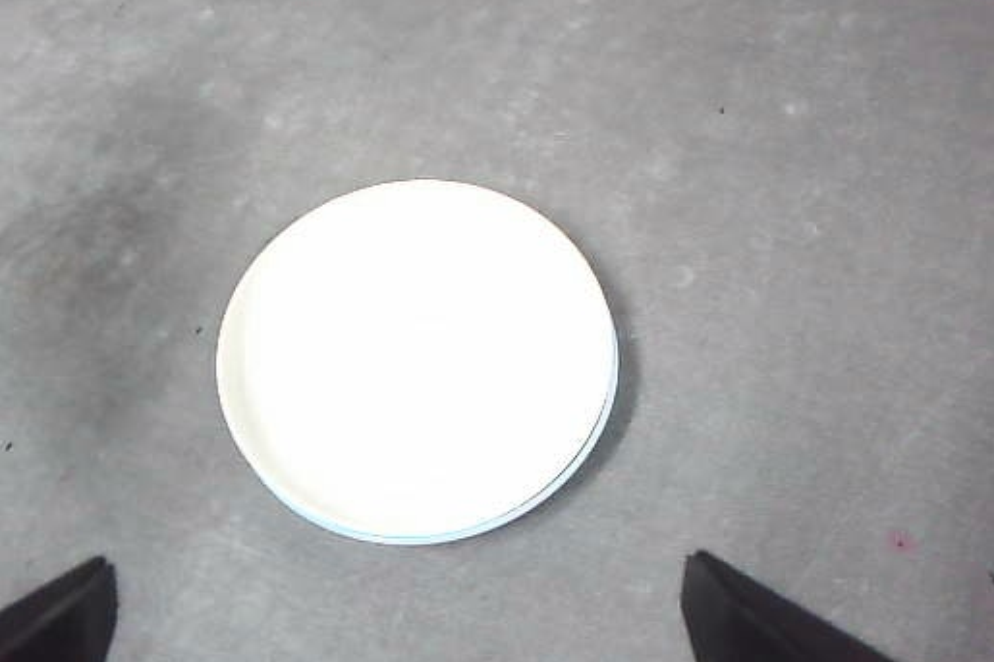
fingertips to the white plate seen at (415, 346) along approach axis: 13.4 inches
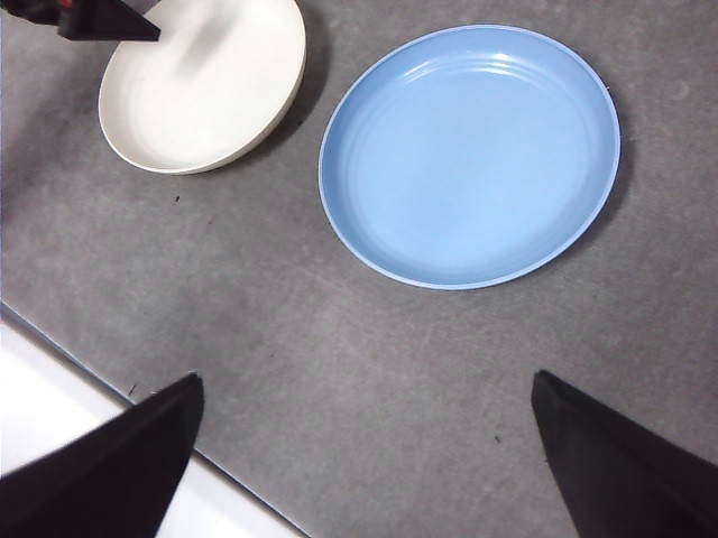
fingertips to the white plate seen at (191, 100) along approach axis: 14.6 inches
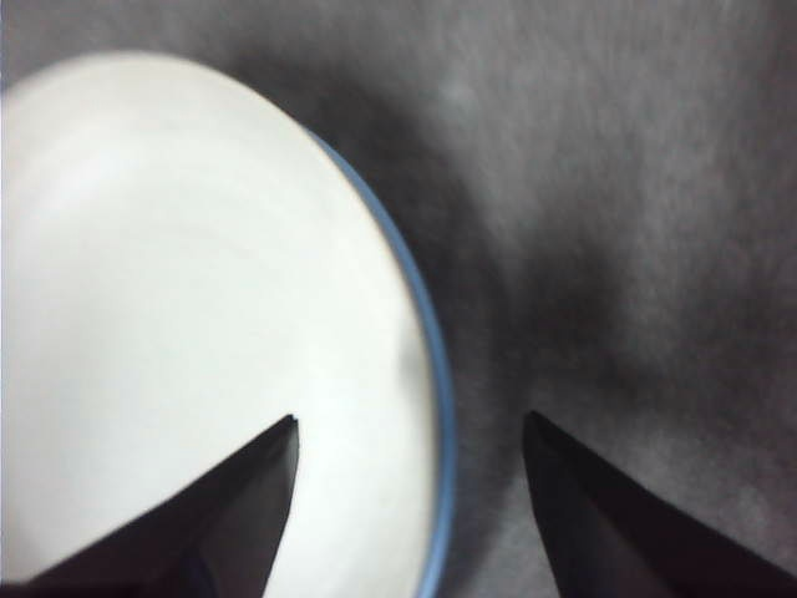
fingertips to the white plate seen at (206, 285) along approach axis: 2.6 inches
